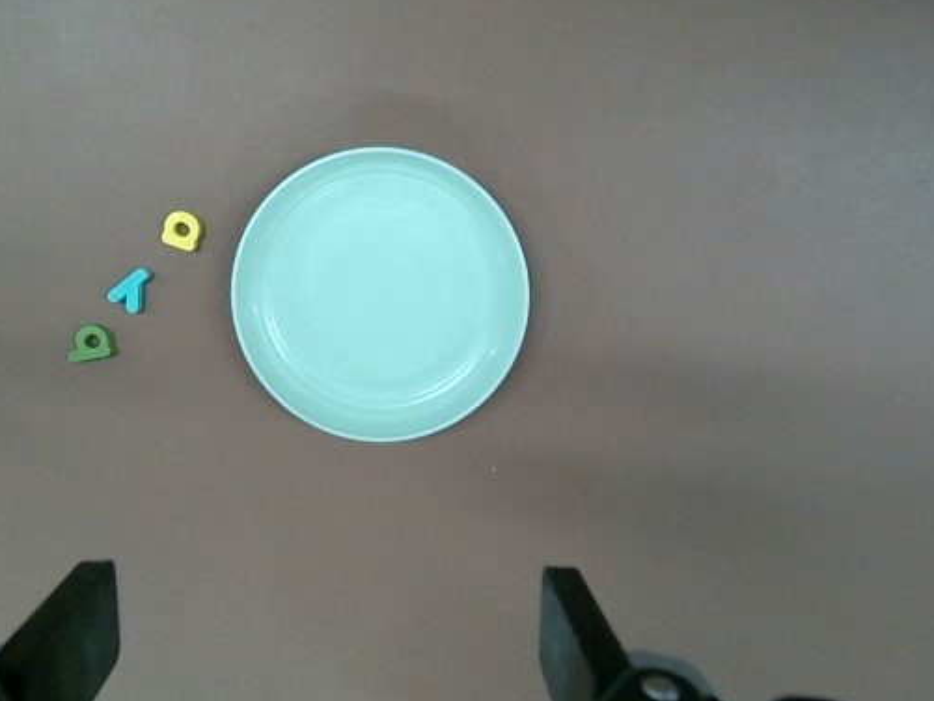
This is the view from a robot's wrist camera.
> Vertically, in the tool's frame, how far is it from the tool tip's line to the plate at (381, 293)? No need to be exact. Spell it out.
Four centimetres up.
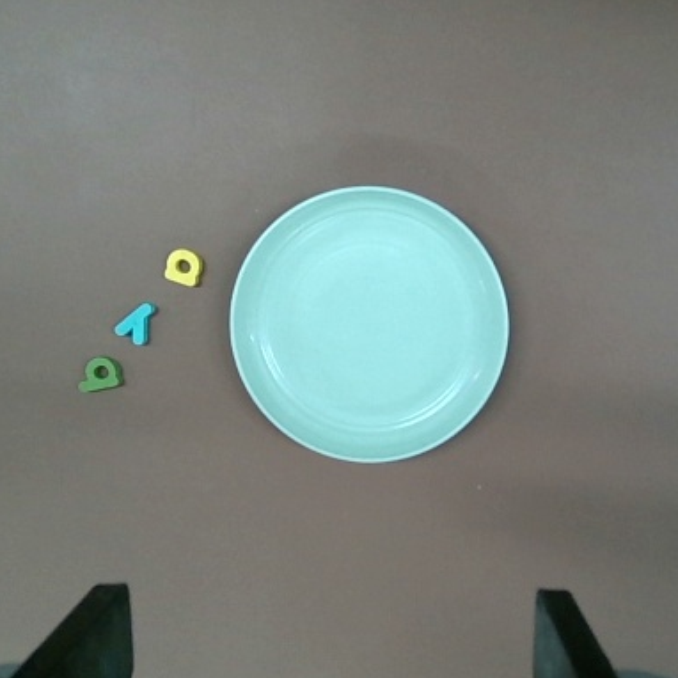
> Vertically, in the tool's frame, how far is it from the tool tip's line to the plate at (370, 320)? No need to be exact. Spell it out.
Four centimetres up.
